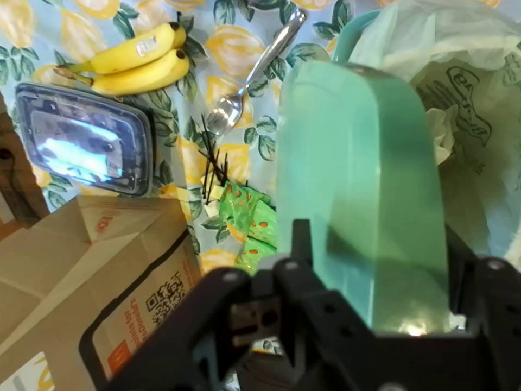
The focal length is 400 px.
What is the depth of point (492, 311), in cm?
9.5
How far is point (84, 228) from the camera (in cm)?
64.6
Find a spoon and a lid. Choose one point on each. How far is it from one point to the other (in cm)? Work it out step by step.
Spoon: at (224, 115), depth ≈ 56.1 cm
Lid: at (84, 132), depth ≈ 57.8 cm
Difference across the image ≈ 20.6 cm
Depth difference = 57.8 − 56.1 = 1.7 cm
Straight-line distance = √(difference across the image² + depth difference²) = √(20.6² + 1.7²) = 20.7 cm
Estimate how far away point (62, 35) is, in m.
0.57
